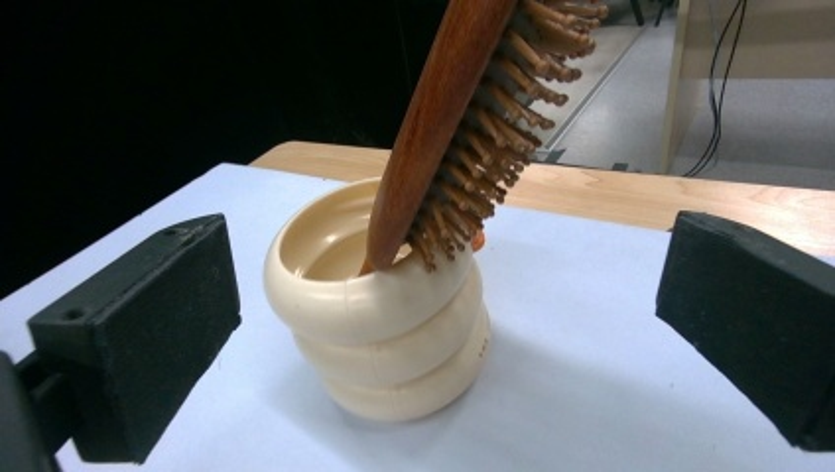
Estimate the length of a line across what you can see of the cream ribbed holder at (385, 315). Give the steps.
True size ≈ 12.6 cm
Edges: (325, 196), (458, 395)
Size in pixels = √((458 - 325)² + (395 - 196)²) = 239 px
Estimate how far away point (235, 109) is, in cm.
123.3
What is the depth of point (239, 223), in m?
0.436
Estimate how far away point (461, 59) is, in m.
0.110
